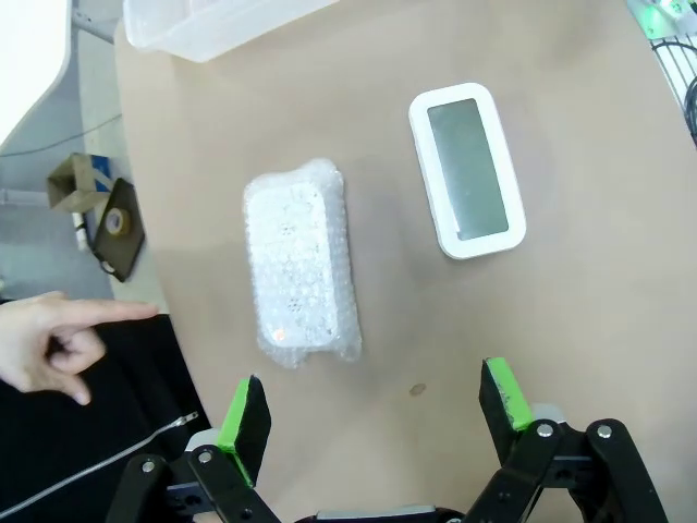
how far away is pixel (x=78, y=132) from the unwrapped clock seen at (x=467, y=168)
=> 2022 millimetres
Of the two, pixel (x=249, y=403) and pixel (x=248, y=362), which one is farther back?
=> pixel (x=248, y=362)
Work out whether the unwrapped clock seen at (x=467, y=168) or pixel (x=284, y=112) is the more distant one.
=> pixel (x=284, y=112)
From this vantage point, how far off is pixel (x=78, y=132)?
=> 1581 millimetres
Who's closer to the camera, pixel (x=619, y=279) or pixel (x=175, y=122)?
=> pixel (x=619, y=279)
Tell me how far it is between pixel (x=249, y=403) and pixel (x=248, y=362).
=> 287 millimetres
